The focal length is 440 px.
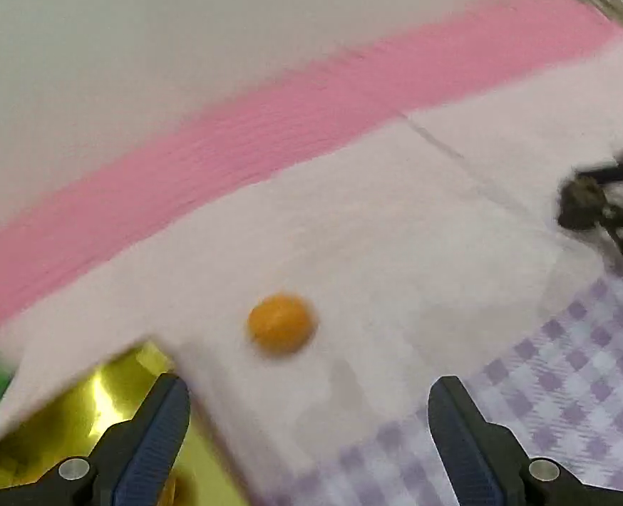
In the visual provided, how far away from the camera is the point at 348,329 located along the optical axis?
0.903 feet

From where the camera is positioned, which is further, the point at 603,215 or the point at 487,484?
the point at 603,215

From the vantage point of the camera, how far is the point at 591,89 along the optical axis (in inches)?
15.78

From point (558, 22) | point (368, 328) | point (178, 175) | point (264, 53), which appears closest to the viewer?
point (368, 328)

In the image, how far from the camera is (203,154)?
1.399ft

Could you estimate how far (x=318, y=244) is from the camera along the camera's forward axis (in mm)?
324

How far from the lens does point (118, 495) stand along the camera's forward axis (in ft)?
0.21

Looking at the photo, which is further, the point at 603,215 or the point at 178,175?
the point at 178,175

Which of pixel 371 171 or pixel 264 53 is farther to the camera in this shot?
pixel 264 53

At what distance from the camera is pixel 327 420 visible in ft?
0.78

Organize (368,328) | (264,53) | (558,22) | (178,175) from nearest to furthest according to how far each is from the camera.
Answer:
(368,328)
(178,175)
(264,53)
(558,22)

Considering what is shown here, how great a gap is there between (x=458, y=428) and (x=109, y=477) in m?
0.07

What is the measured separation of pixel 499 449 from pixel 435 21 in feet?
1.88

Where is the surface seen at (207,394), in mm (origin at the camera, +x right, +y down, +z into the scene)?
(-66, 89, 262)

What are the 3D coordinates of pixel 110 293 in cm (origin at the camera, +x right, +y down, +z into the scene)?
(-16.5, 3.2, 33.2)

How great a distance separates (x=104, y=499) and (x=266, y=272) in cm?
25.5

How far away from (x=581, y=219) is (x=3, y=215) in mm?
573

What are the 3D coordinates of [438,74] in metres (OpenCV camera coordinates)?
(0.143, -0.202, 0.451)

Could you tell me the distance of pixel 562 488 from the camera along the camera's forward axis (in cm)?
6.3

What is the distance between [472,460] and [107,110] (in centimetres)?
46.0

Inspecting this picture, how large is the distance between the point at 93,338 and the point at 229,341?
11.7cm

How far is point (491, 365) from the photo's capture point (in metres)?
0.24

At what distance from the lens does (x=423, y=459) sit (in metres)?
0.21
